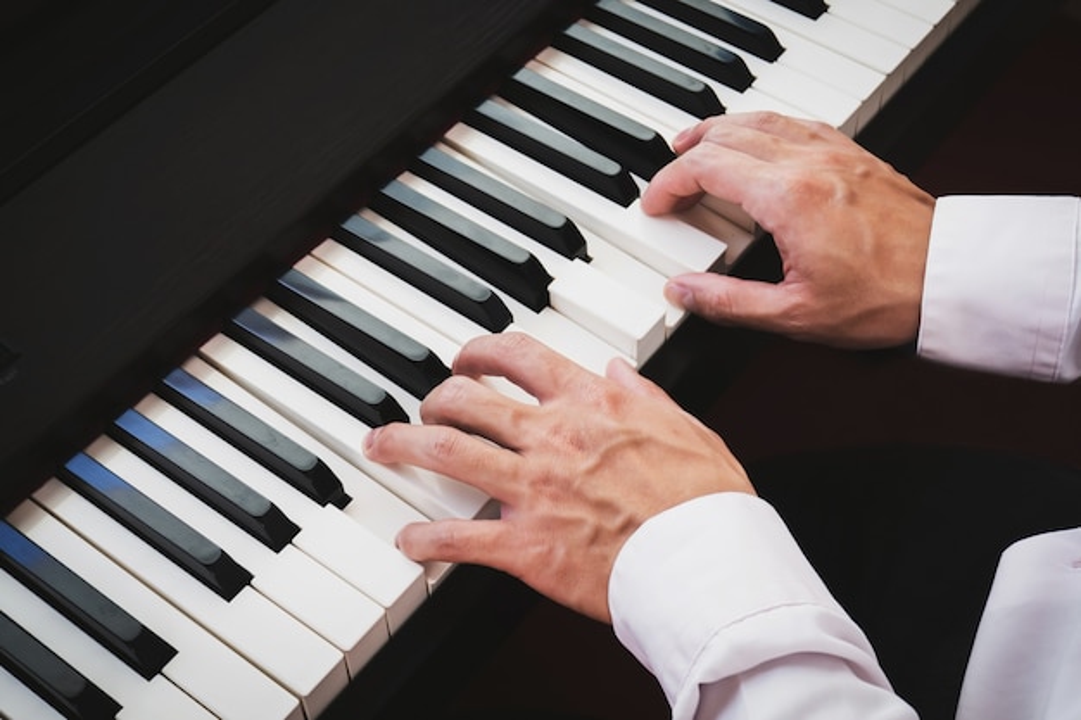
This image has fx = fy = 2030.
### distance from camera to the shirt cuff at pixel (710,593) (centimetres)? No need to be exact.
The shirt cuff at pixel (710,593) sits about 83 centimetres away.

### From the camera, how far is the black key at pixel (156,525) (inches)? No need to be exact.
Approximately 33 inches.

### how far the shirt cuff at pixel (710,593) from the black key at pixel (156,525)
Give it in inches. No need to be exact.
~9 inches

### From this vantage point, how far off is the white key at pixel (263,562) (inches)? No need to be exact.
Approximately 33 inches.

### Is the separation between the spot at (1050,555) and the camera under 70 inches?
Yes.

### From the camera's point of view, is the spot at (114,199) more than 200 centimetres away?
No.

